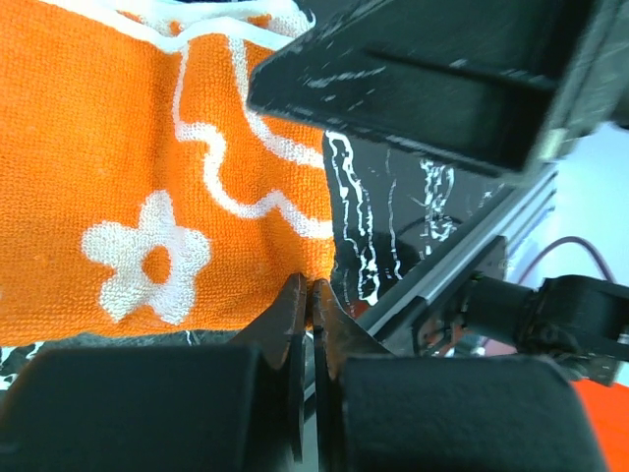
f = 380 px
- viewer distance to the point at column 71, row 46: 13.3 centimetres
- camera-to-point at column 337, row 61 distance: 10.3 centimetres
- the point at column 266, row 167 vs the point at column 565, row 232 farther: the point at column 565, row 232
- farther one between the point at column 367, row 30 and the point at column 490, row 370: the point at column 367, row 30
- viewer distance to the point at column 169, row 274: 14.3 centimetres
